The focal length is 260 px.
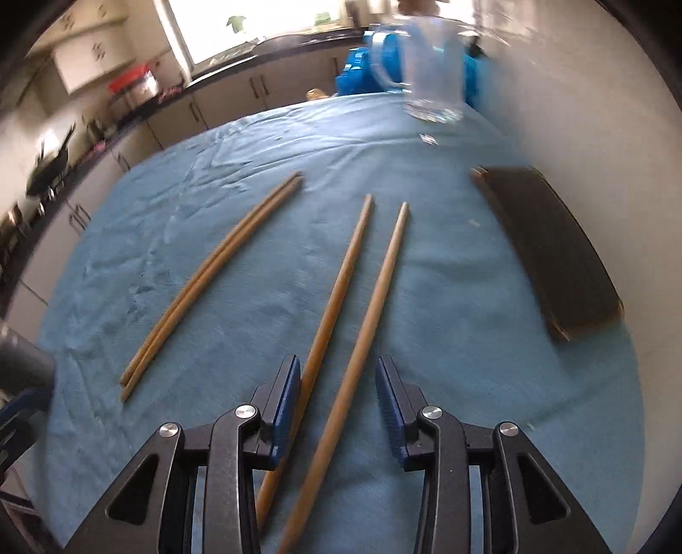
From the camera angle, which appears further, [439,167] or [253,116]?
[253,116]

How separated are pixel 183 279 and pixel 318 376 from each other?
13.9 cm

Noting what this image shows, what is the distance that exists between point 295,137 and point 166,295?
241 millimetres

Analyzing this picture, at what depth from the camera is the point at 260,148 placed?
0.283 metres

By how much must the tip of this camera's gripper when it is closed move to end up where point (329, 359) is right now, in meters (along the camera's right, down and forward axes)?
(-0.005, -0.002, 0.009)

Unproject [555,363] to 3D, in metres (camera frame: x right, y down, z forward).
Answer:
(0.128, 0.040, 0.109)

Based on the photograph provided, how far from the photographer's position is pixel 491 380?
0.380ft

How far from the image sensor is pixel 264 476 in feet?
0.354

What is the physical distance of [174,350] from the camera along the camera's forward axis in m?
0.155

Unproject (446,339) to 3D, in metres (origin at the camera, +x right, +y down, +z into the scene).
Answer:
(0.060, 0.024, 0.133)

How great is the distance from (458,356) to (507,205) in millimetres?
130

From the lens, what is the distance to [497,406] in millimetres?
108

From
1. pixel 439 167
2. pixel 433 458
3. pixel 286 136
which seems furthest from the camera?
pixel 286 136

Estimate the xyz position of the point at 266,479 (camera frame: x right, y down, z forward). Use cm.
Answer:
(-3.5, 9.2, 10.4)

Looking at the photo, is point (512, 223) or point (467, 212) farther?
point (467, 212)

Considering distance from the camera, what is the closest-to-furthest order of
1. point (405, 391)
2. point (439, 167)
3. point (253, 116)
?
point (405, 391) → point (439, 167) → point (253, 116)

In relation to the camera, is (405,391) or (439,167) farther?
(439,167)

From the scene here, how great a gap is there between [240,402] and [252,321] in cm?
5.1

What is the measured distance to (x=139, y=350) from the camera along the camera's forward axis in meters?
0.155

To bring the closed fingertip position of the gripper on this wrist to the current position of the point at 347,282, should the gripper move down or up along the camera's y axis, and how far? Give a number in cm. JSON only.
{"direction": "up", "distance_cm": 4.4}

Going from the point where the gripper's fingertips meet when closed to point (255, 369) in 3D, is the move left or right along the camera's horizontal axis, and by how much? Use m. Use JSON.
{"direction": "left", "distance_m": 0.047}

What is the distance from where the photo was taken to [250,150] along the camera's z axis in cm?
28.7

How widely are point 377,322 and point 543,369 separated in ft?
0.341

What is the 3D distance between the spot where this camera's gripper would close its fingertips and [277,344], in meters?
0.040

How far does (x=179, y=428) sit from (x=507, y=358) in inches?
6.10

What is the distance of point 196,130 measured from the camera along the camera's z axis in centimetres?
112.9

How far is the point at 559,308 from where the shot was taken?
0.118 m
